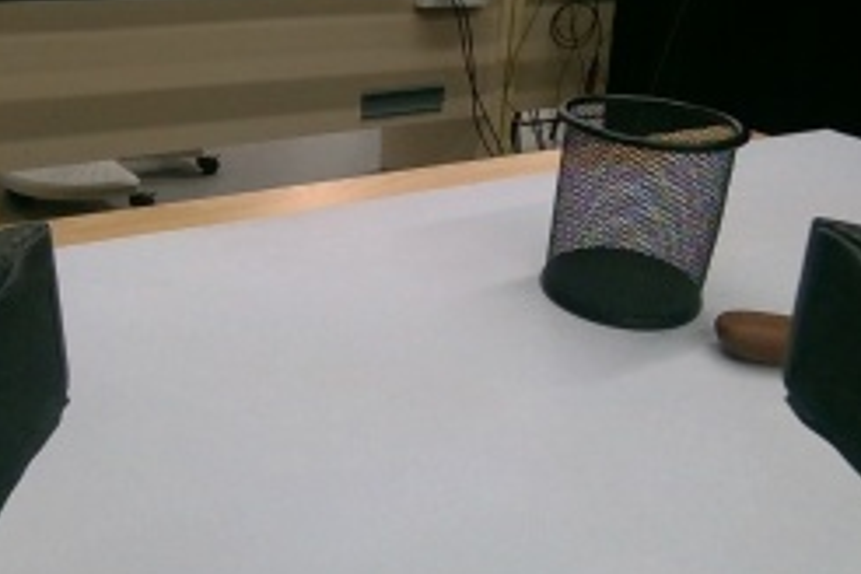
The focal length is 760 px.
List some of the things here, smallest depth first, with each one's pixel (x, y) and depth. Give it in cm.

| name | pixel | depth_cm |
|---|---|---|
| brown wooden handle brush | [750, 337] | 34.0 |
| black mesh pen holder | [642, 183] | 34.6 |
| office chair | [96, 180] | 198.4 |

